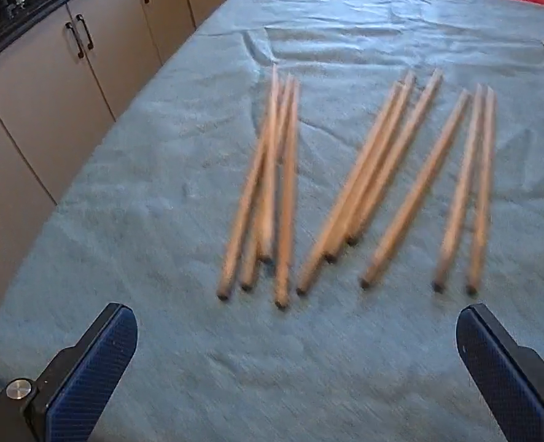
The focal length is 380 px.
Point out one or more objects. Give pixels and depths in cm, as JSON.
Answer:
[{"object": "wooden chopsticks", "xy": [362, 185], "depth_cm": 25.8}]

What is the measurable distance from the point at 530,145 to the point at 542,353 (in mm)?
188

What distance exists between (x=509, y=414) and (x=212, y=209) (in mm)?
229

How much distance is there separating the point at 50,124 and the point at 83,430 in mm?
1080

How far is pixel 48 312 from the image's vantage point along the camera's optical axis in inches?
9.08

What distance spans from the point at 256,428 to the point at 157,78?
0.388 meters

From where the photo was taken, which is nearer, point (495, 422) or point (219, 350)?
point (495, 422)

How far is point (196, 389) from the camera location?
0.615 ft

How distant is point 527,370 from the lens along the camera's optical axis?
0.234ft

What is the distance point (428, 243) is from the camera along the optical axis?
0.224 meters

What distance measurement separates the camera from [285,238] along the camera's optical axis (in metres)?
0.240

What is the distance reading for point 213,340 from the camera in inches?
8.08

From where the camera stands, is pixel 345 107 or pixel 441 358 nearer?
pixel 441 358

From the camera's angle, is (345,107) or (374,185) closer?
(374,185)

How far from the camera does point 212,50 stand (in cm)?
44.2

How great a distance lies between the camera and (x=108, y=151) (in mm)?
334

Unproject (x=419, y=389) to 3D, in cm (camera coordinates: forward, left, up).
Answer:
(16.9, -7.3, -8.7)

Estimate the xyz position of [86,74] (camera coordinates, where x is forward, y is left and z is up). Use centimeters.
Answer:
(103.2, 59.8, 45.3)
